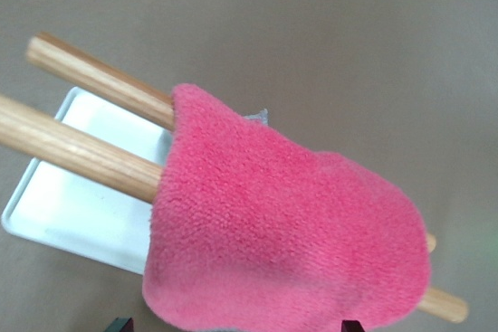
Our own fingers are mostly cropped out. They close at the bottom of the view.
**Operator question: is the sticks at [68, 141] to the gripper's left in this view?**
yes

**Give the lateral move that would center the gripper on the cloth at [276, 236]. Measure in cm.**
right 1.7 centimetres

